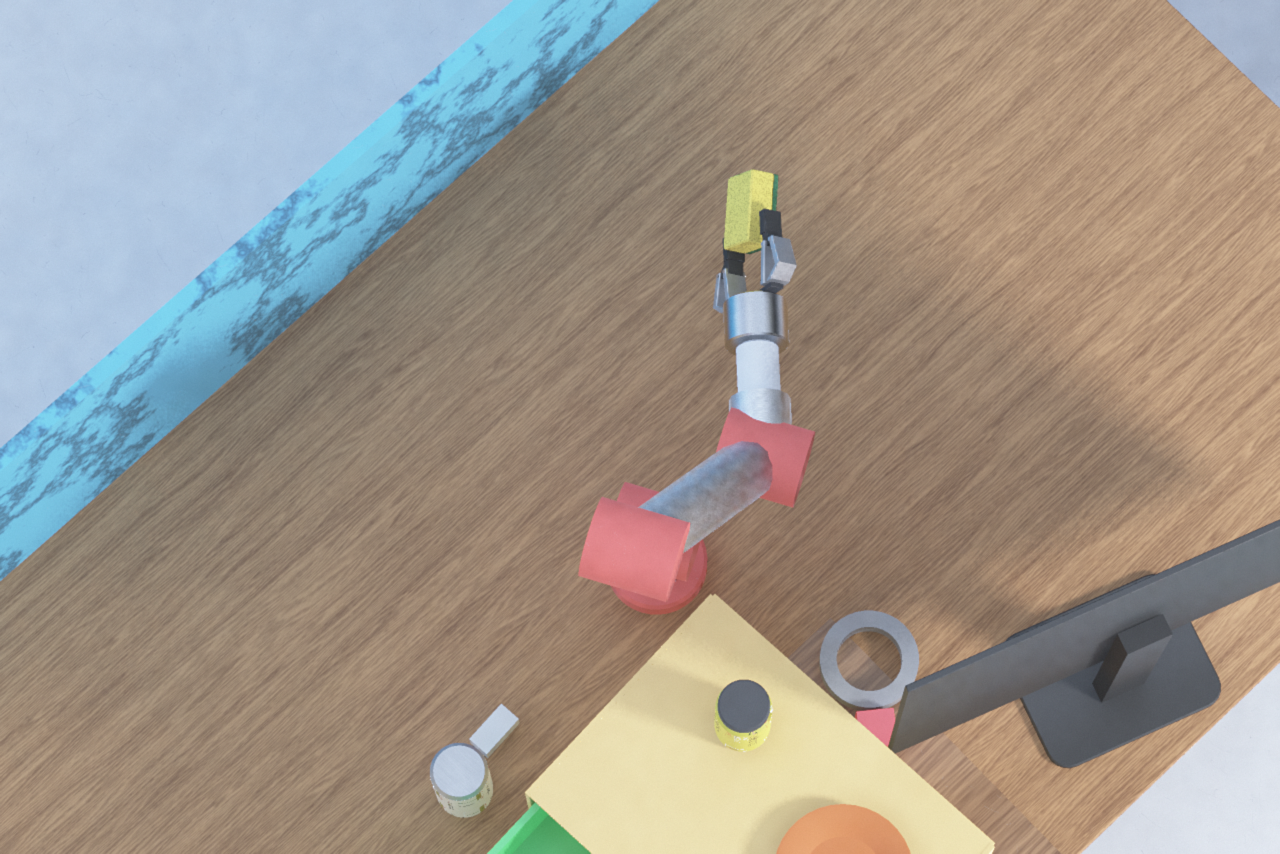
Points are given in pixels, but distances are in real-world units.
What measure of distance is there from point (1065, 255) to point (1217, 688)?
1.815 feet

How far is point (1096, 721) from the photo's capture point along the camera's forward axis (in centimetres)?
444.9

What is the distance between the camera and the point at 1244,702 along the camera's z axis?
516.0 cm

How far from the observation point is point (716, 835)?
13.722 feet

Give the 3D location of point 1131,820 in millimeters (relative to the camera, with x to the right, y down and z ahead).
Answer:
(653, 523, 5119)

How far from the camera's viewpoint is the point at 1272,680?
516.8 cm

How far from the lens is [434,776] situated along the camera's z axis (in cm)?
432.6

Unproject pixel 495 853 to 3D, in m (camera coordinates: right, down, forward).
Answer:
(-0.158, 0.466, 4.208)

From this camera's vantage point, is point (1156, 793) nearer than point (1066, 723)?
No

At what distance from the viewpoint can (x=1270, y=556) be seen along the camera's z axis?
4.169m

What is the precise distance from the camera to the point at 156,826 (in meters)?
4.438

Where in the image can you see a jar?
[743, 715]

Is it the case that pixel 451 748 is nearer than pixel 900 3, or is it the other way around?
pixel 451 748

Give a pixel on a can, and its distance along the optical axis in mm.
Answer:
(461, 780), 4325 mm

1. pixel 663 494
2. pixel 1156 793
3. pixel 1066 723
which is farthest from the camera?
pixel 1156 793

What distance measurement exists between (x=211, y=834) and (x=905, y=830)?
822 millimetres

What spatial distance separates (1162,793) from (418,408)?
122.2 centimetres

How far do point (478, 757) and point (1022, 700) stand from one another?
2.097 ft

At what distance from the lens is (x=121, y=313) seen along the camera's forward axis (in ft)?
17.453
